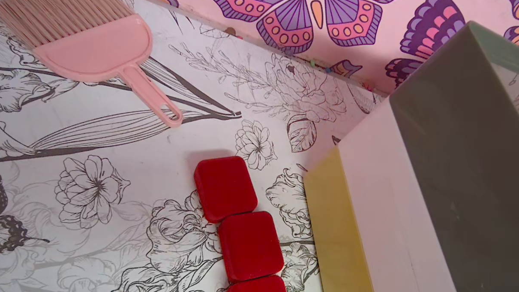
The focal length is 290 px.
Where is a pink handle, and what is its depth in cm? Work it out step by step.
Location: (132, 74)
Edge pixels: (124, 66), (180, 125)
Apparent span = √((180 - 124)² + (125 - 66)²) = 81 px
Real span ≈ 8.4 cm
Depth = focal length × real span / apparent span = 290 × 8.4 / 81 = 30.1 cm
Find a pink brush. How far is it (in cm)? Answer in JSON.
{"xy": [83, 33], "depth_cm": 30.1}
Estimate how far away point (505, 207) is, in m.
0.158
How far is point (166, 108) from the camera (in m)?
0.318
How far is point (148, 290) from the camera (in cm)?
24.1
